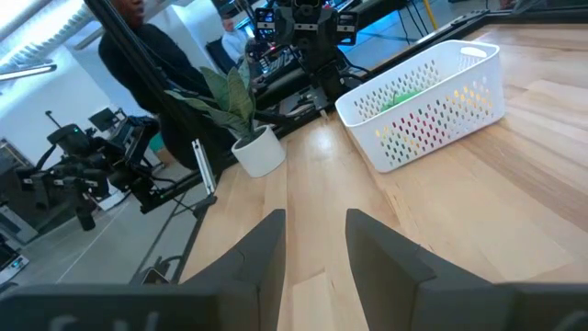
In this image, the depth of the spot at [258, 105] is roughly 109.7 cm.
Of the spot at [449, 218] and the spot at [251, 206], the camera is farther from the spot at [251, 206].
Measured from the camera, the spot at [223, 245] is 47.9 cm away.
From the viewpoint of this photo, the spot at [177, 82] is 76.9 cm away.
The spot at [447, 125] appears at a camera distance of 37.4 cm.
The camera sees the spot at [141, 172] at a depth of 87.2 cm.
